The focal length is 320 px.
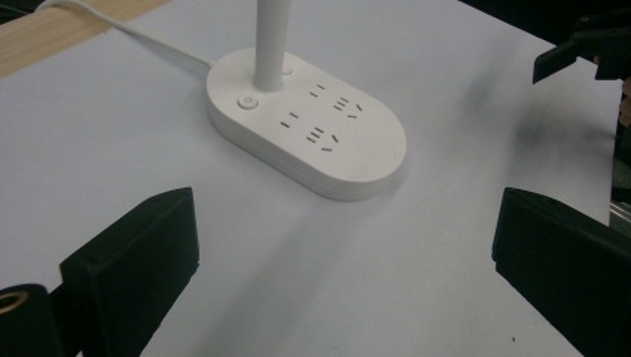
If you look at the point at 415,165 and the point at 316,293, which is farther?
the point at 415,165

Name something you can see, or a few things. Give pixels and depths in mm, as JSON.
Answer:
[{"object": "stem", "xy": [271, 36], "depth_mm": 229}, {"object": "round button", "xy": [246, 101], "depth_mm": 257}]

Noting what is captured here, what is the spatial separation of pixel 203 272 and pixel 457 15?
47.6cm

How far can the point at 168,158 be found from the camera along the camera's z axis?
10.04 inches

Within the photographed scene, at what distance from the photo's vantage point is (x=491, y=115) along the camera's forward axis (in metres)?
0.352

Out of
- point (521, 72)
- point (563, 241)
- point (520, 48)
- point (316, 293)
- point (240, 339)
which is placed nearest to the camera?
point (563, 241)

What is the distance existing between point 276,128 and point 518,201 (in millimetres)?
193

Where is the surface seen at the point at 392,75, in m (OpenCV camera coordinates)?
(0.087, -0.115, 0.359)

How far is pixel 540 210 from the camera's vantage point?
76 mm

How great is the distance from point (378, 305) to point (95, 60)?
326 millimetres

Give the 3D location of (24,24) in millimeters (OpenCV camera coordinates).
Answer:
(-303, -161, 335)

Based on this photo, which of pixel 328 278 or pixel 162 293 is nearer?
pixel 162 293

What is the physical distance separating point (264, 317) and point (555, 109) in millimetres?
400

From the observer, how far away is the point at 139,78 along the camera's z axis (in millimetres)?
295

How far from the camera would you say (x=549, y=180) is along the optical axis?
12.35 inches

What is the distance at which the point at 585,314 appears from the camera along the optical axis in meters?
0.067

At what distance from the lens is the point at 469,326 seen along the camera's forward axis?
224 millimetres

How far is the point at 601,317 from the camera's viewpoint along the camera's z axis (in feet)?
0.210
